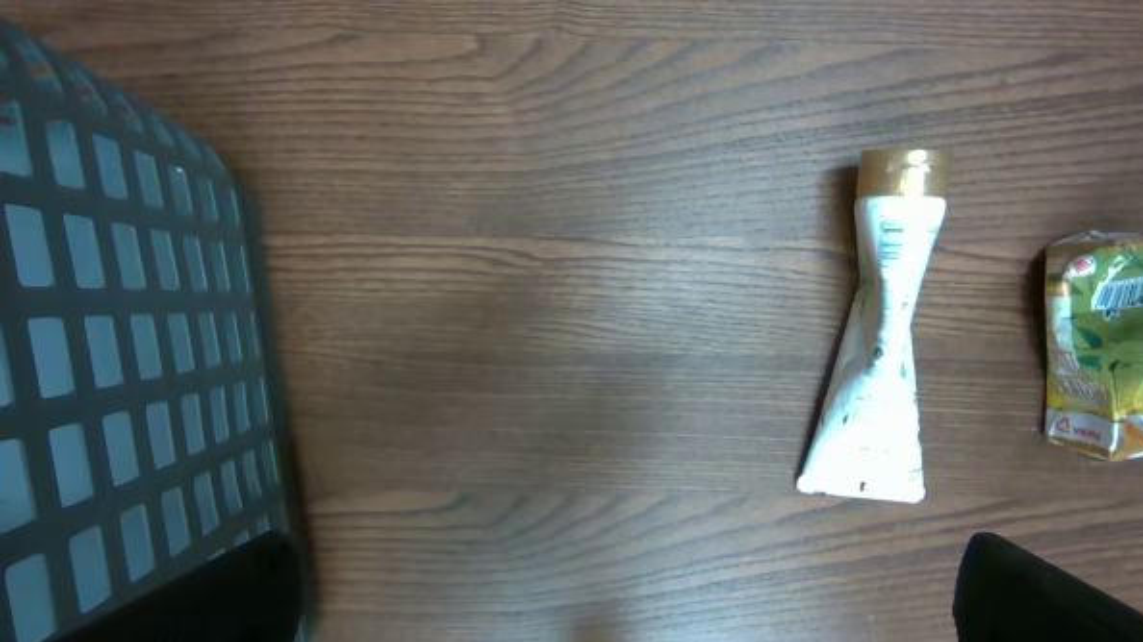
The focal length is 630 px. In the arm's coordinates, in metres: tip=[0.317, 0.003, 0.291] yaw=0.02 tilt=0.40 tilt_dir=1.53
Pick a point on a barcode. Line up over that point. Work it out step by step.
Barcode: pixel (1122, 295)
Where the gripper would land: (604, 374)
Gap right in the picture ≈ 0.291 m
Gap up in the picture ≈ 0.052 m
Picture right, in the arm's axes = (cos(yaw), sin(yaw)) = (cos(0.02), sin(0.02)) = (1.000, 0.020)
Picture up, in the arm's axes = (-sin(yaw), cos(yaw)) = (-0.020, 1.000)
Move = gap right · picture right + gap up · picture up = 0.291 · (1.000, 0.020) + 0.052 · (-0.020, 1.000) = (0.290, 0.058) m
Target = tip + move = (0.317, 0.003) + (0.290, 0.058) = (0.607, 0.061) m
Length of the move = √(0.290² + 0.058²) = 0.296 m
Lined up already (within 0.02 m)? 0.296 ≥ 0.02, so no
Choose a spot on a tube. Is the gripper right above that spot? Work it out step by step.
Tube: pixel (866, 460)
Where the gripper would land: (604, 374)
Gap right in the picture ≈ 0.158 m
Gap up in the picture ≈ -0.048 m
Picture right, in the arm's axes = (cos(yaw), sin(yaw)) = (cos(0.02), sin(0.02)) = (1.000, 0.020)
Picture up, in the arm's axes = (-sin(yaw), cos(yaw)) = (-0.020, 1.000)
Move = gap right · picture right + gap up · picture up = 0.158 · (1.000, 0.020) + (-0.048) · (-0.020, 1.000) = (0.159, -0.045) m
Target = tip + move = (0.317, 0.003) + (0.159, -0.045) = (0.476, -0.042) m
Length of the move = √(0.159² + (-0.045)²) = 0.165 m
Lined up (within 0.02 m)? 0.165 ≥ 0.02, so no
